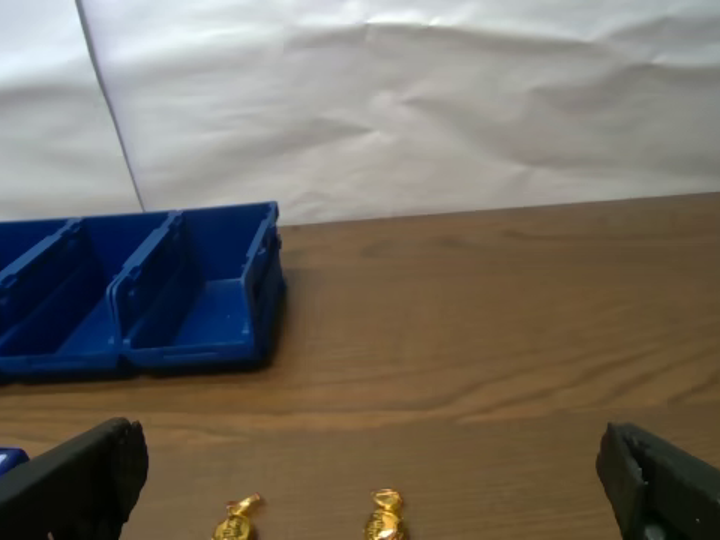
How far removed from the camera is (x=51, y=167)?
0.576 m

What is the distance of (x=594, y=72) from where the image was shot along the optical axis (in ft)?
1.749

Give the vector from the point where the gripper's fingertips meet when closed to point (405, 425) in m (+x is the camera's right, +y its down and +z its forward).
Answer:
(0.027, 0.072, 0.225)

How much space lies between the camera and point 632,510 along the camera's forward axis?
85mm

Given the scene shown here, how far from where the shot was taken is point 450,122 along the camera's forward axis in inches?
21.83

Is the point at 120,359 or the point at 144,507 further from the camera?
the point at 120,359

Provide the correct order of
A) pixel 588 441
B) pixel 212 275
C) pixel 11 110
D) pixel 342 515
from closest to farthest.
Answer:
1. pixel 342 515
2. pixel 588 441
3. pixel 212 275
4. pixel 11 110

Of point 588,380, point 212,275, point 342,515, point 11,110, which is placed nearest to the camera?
point 342,515

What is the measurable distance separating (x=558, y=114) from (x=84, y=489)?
59.0cm

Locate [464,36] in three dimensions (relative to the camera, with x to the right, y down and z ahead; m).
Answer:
(0.110, -0.244, 0.511)

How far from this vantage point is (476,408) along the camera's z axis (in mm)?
331

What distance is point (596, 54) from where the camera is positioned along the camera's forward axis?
52.3 centimetres

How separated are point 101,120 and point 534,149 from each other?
19.38 inches

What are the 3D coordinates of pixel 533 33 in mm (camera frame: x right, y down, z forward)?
(183, -249, 512)

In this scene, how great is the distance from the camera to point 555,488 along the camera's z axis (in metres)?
0.271

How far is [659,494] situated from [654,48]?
59.0 centimetres

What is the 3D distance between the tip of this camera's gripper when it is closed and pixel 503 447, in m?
0.232

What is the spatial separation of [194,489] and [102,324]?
0.736 ft

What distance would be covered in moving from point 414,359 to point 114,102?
16.83 inches

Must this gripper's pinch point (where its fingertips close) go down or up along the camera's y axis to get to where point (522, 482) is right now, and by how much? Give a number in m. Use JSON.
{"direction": "down", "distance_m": 0.091}

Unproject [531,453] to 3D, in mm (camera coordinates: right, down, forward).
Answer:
(105, 112, 294)

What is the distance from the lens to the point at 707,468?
0.235 ft

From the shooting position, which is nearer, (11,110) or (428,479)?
(428,479)

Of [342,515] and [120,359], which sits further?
[120,359]

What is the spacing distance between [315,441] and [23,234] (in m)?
0.372

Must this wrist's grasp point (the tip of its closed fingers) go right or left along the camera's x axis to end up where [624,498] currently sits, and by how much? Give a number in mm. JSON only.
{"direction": "right", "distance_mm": 45}

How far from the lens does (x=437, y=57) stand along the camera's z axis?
0.520 meters
